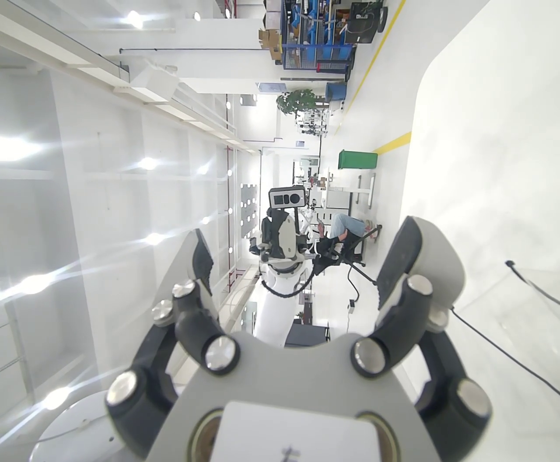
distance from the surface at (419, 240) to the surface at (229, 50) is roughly 6.15 m
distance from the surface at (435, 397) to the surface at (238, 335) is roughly 0.07 m
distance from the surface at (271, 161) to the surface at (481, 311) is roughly 7.52 m
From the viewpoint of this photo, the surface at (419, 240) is 0.08 m away.
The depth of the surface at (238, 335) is 0.06 m.
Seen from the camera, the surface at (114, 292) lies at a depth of 3.75 m.
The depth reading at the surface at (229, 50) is 4.56 m.
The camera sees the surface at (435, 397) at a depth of 0.06 m.
